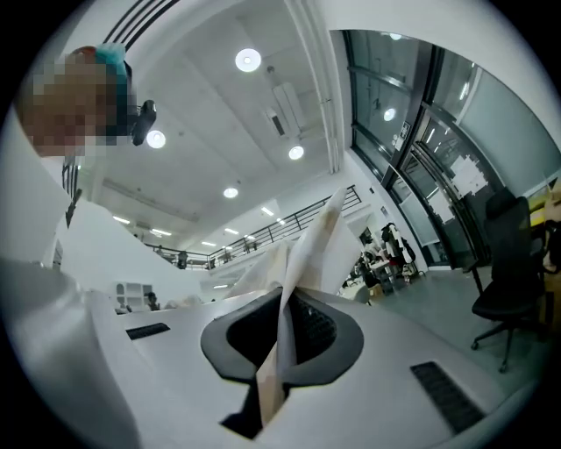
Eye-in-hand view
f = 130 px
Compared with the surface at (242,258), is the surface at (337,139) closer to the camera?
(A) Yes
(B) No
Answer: A
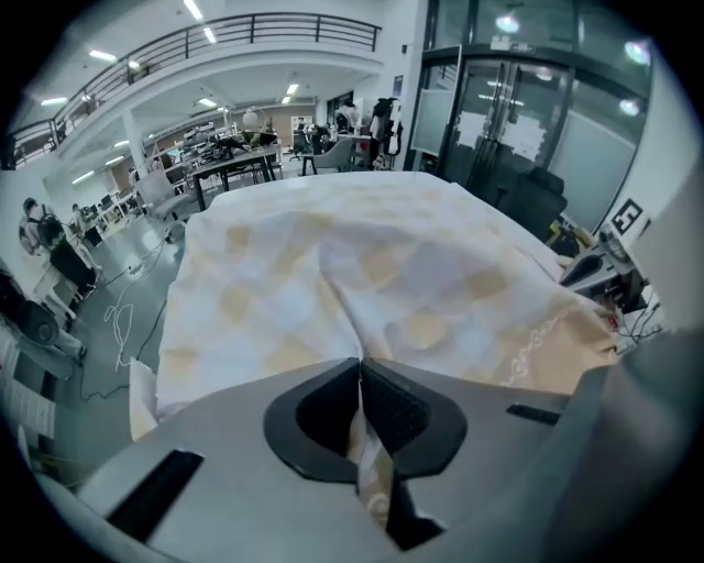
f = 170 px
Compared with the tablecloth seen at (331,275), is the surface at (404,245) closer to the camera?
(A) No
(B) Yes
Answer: A
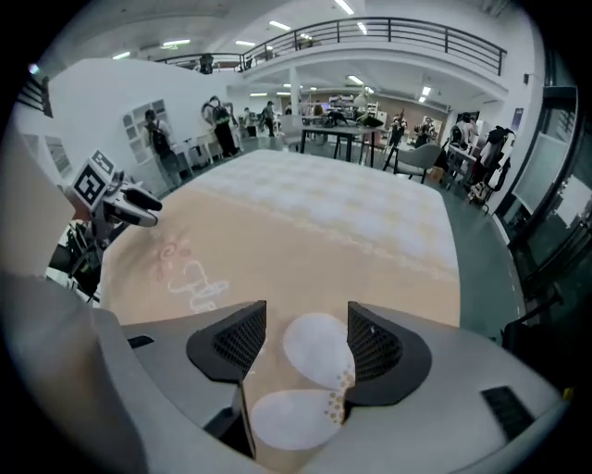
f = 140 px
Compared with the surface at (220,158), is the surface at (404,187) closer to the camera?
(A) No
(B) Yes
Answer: B
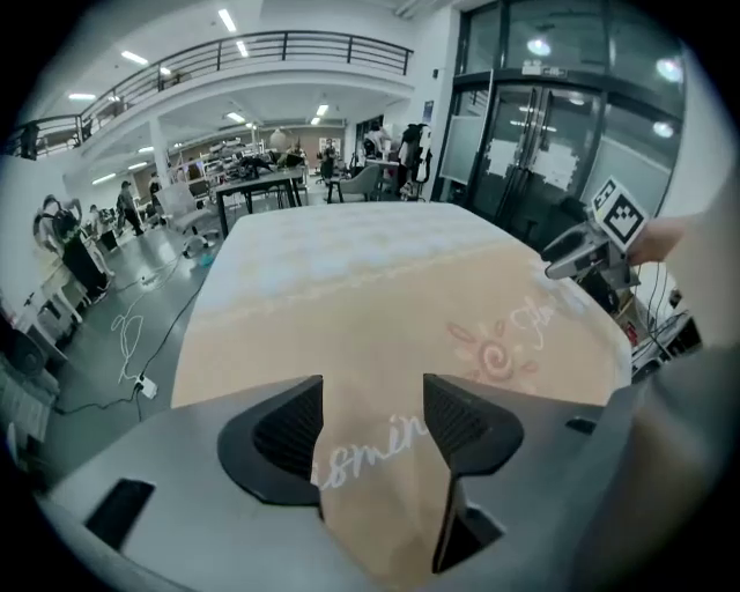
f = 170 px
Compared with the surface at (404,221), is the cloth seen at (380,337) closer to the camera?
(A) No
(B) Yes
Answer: B
